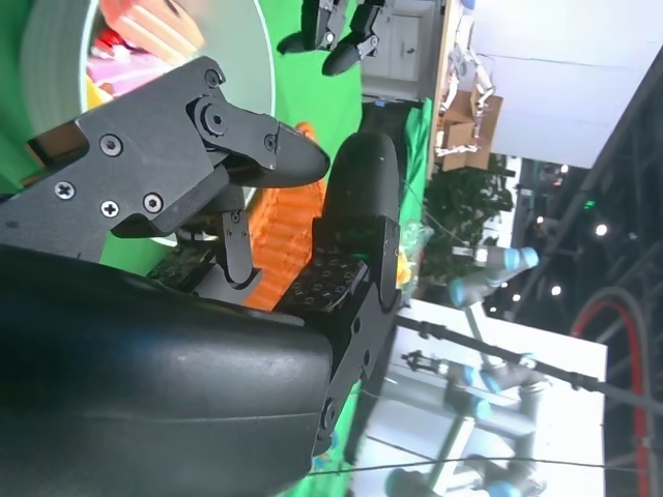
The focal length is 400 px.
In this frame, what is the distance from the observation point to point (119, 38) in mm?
275

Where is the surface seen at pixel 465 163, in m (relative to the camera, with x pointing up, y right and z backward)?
(0.484, 0.739, -2.302)

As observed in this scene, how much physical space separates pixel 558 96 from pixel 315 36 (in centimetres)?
231.0

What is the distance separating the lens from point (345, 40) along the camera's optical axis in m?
0.352

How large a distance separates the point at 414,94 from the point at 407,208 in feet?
3.808

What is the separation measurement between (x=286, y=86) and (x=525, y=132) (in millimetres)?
2248

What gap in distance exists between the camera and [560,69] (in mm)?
2091

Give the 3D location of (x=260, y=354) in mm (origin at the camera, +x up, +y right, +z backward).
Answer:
(-22, -16, -83)

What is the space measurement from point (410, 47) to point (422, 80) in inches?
6.92

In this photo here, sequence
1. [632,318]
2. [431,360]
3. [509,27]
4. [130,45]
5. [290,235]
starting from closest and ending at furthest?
1. [130,45]
2. [290,235]
3. [431,360]
4. [509,27]
5. [632,318]

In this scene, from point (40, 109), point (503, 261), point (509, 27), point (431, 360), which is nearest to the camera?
point (40, 109)

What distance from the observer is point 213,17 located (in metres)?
0.325

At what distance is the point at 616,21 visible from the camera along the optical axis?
73.94 inches

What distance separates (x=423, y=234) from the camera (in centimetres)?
114.4

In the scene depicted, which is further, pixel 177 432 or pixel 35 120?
pixel 35 120

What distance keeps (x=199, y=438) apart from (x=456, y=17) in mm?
2177

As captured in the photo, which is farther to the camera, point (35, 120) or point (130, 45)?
point (130, 45)

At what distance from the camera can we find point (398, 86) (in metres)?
2.151

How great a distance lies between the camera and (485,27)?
2.061 meters

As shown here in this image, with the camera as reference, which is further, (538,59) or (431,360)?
(538,59)

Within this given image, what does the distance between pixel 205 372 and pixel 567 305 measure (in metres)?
5.515

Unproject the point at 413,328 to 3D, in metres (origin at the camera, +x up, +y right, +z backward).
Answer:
(-0.193, 0.183, -0.955)

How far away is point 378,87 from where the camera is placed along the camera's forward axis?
7.194ft
